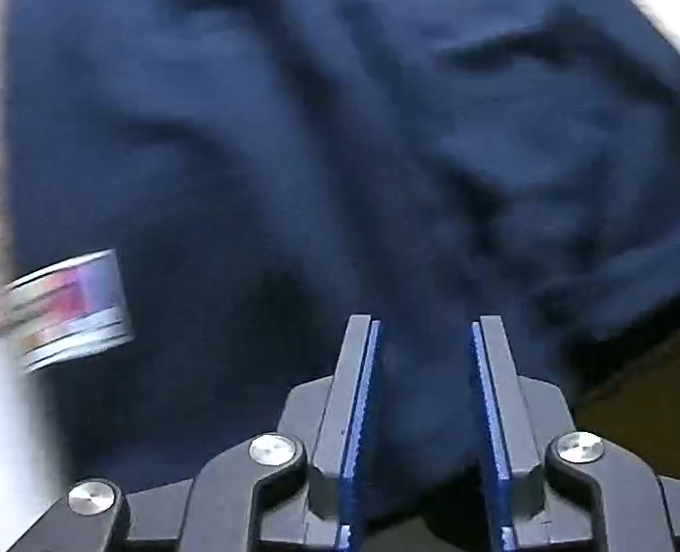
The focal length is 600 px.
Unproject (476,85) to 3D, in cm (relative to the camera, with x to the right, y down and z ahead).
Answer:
(4.8, -6.7, 20.0)

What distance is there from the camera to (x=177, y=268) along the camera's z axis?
0.581 ft

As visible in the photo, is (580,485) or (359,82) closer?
(580,485)

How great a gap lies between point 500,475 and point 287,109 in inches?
5.94

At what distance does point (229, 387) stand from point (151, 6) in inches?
6.33

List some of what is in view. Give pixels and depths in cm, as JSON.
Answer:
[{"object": "striped label", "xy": [70, 310], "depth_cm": 17.4}]

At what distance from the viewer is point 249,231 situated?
0.587 ft

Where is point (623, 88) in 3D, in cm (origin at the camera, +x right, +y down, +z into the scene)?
(10.5, -6.8, 19.7)

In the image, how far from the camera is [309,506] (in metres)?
0.08

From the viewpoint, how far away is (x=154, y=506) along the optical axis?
0.08m

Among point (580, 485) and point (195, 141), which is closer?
point (580, 485)

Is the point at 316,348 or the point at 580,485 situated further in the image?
the point at 316,348

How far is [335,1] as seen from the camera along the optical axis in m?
0.22

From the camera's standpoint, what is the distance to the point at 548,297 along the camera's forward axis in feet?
0.56

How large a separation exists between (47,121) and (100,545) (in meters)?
0.18

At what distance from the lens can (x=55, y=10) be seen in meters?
0.23

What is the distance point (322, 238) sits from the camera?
0.18 meters

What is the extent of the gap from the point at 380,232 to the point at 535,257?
0.05 meters
